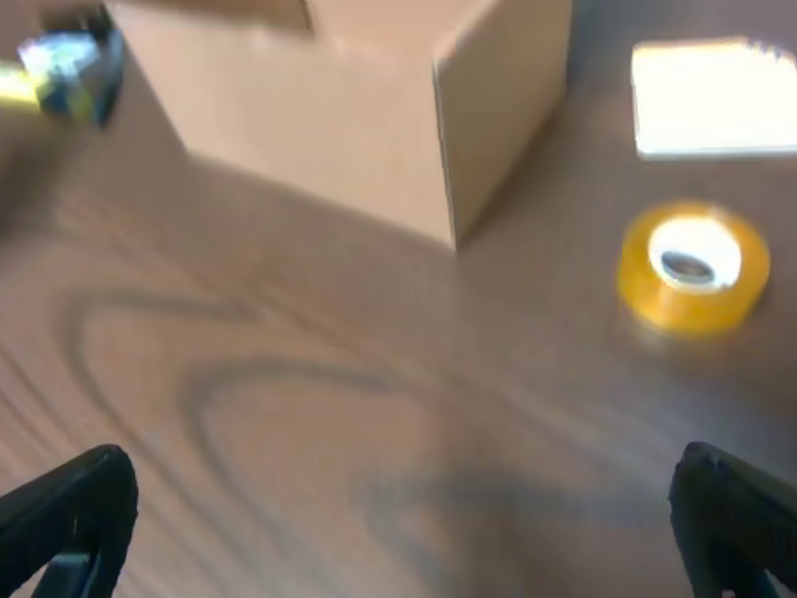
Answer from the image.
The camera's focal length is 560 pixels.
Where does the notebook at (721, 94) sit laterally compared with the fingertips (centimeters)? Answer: right: 16.9
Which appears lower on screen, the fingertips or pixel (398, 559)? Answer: pixel (398, 559)
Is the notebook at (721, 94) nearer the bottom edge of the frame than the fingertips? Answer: no
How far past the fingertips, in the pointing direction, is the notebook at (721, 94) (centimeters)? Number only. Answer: 23.5
